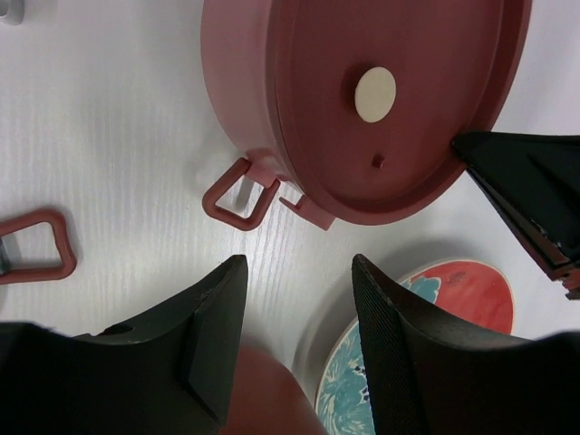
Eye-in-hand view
### I need to center on the lid near <381, 81>. Shift left or right?
right

### Along the approach axis only, how far from the fingertips to the lid near <381, 81> (inches)? Number only.
2.3

